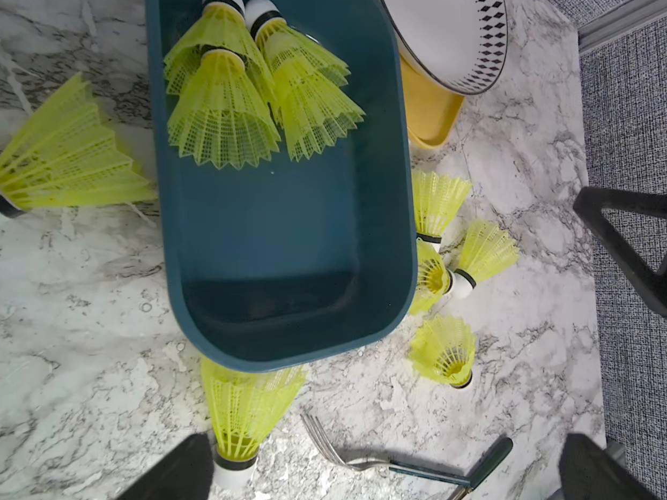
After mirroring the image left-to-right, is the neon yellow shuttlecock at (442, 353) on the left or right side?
Left
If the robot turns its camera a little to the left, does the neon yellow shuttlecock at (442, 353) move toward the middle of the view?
No
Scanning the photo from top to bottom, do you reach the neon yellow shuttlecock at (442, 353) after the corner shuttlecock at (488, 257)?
Yes
